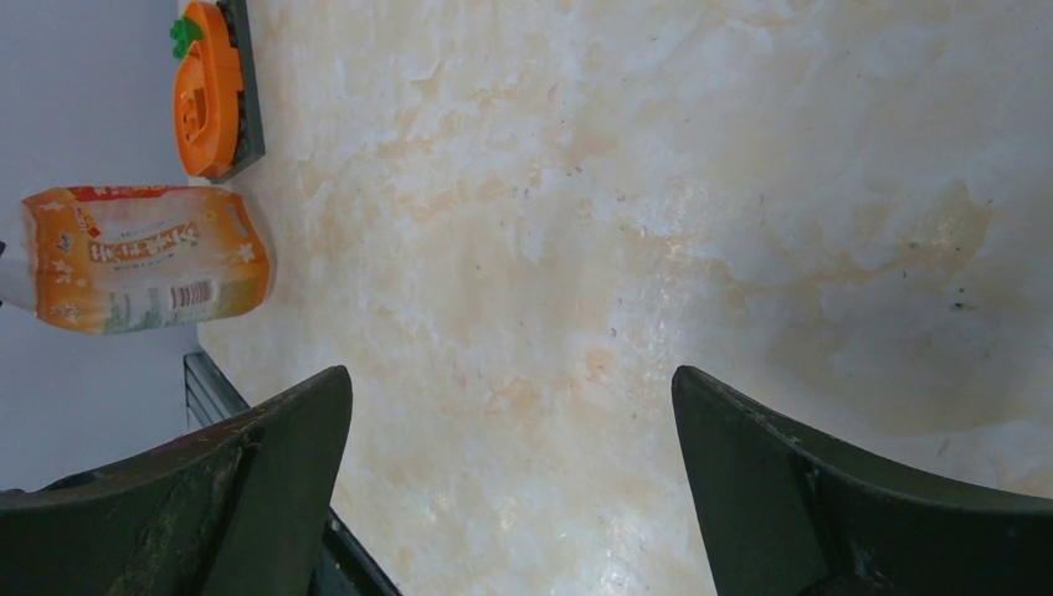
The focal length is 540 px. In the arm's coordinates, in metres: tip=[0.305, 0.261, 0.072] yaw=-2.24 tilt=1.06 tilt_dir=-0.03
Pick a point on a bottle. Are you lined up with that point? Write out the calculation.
Bottle: at (137, 257)
Going straight down, the gripper lands at: (633, 349)
Offset right in the picture ~ -0.346 m
Offset up in the picture ~ 0.027 m
Picture right, in the arm's axes = (cos(yaw), sin(yaw)) = (cos(-2.24), sin(-2.24)) = (-0.620, -0.784)
Picture up, in the arm's axes = (-sin(yaw), cos(yaw)) = (0.784, -0.620)
Move = offset right * picture right + offset up * picture up = -0.346 * (-0.620, -0.784) + 0.027 * (0.784, -0.620) = (0.236, 0.255) m
New position = tip + move = (0.305, 0.261) + (0.236, 0.255) = (0.541, 0.516) m
Distance to move = sqrt(0.236**2 + 0.255**2) = 0.347 m
Lined up (within 0.02 m)? 0.347 >= 0.02, so no
